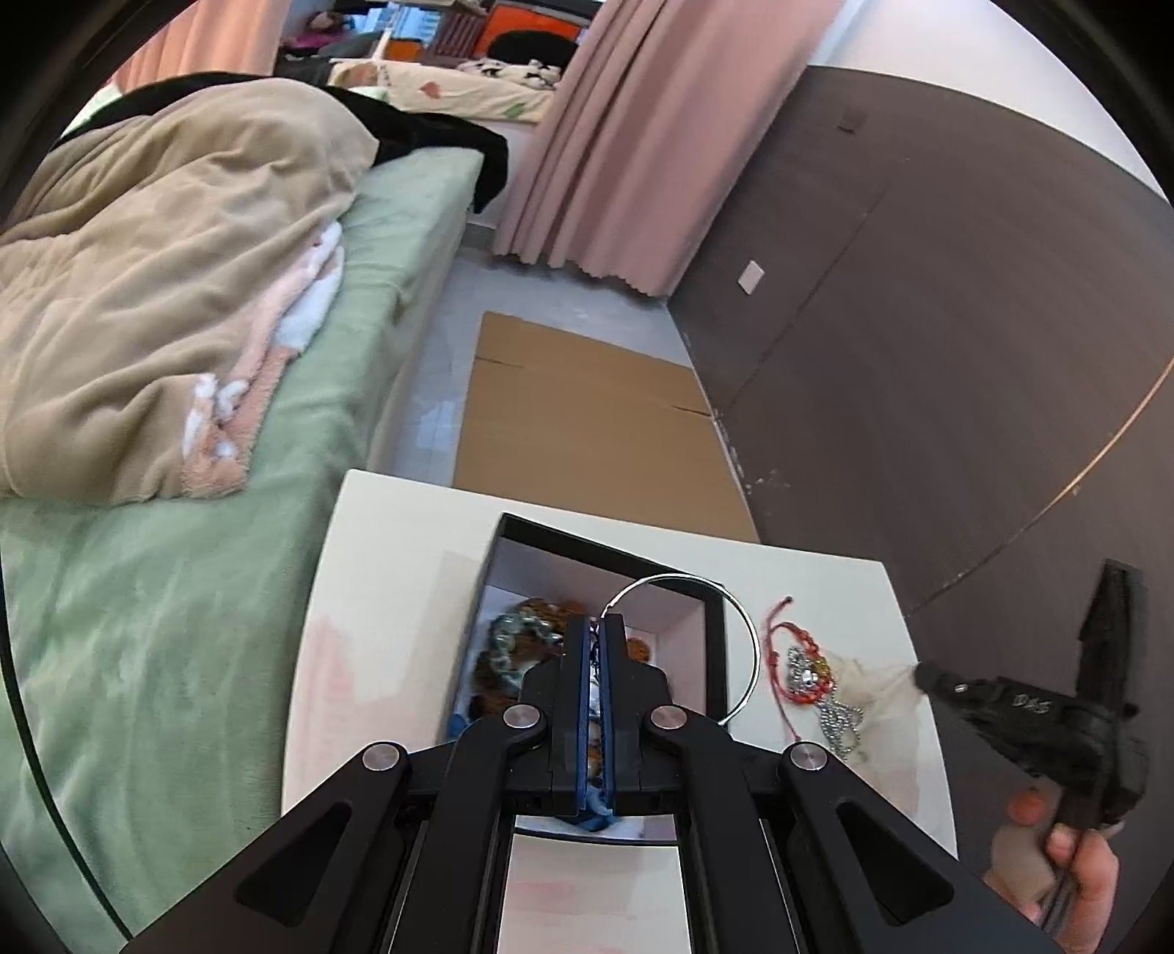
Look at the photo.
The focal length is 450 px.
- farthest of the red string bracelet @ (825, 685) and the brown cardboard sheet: The brown cardboard sheet.
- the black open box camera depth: 20.8 centimetres.
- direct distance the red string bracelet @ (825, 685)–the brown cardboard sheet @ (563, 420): 84.3 centimetres.
